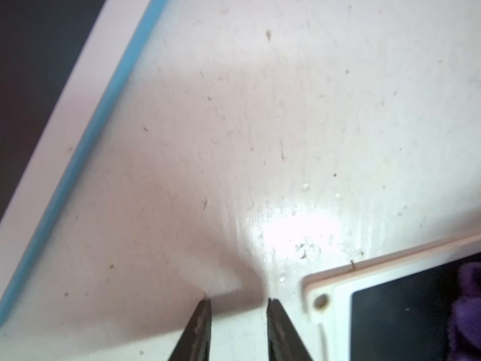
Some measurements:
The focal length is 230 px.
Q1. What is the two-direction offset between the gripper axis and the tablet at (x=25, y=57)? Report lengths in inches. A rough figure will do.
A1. 2 inches left, 4 inches up

